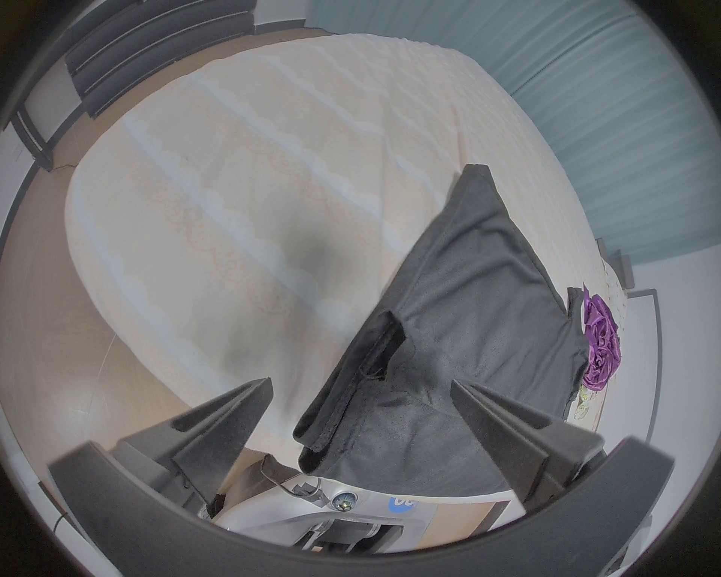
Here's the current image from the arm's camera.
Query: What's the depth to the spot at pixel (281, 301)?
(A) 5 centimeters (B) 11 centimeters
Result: B
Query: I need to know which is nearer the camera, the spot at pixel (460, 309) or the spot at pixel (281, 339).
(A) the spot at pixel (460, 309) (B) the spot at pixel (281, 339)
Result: B
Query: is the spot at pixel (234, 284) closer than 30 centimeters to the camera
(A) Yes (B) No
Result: A
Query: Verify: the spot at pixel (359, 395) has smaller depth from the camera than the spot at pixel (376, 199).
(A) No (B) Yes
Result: B
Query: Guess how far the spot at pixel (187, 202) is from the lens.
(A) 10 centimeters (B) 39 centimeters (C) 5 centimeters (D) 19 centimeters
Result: A
